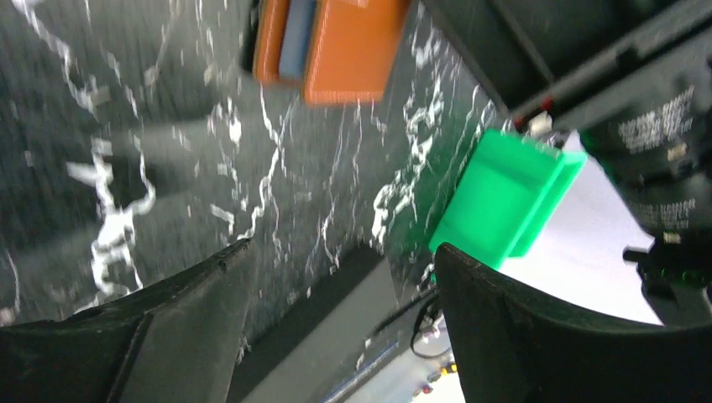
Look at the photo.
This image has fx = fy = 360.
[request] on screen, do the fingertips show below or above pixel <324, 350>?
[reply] In the image, the fingertips are above pixel <324, 350>.
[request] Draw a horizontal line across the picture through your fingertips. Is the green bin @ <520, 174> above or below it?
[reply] In the picture, the green bin @ <520, 174> is above the fingertips.
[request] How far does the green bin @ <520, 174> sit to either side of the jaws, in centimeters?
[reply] Laterally, the green bin @ <520, 174> lies away from the gripper tips by 16.1cm right.
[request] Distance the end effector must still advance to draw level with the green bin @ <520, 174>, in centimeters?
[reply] To be level with the green bin @ <520, 174>, the gripper must still advance 15.6cm.
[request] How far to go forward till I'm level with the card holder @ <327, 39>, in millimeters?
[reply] Counting only the direction the gripper points, the card holder @ <327, 39> is ahead of the jaw tips by 58mm.
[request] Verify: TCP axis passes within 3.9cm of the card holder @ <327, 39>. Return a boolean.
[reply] false
